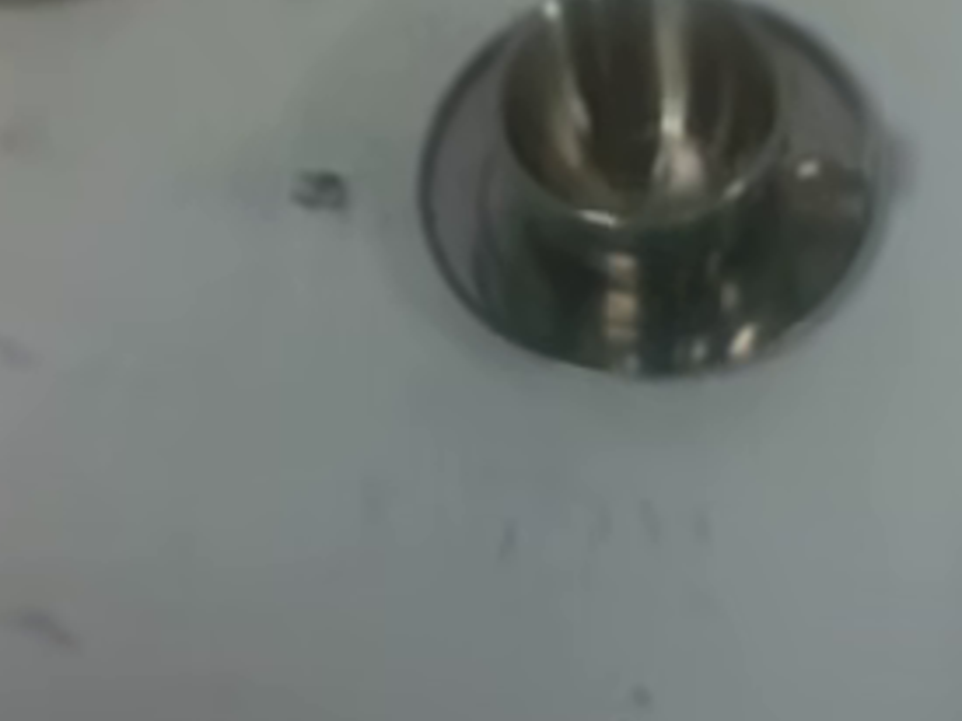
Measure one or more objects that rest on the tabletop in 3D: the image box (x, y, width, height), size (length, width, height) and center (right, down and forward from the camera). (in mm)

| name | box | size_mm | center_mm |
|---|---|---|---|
| metal saucer | [420, 4, 462, 374] | [94, 78, 18] | [35, -33, 429] |

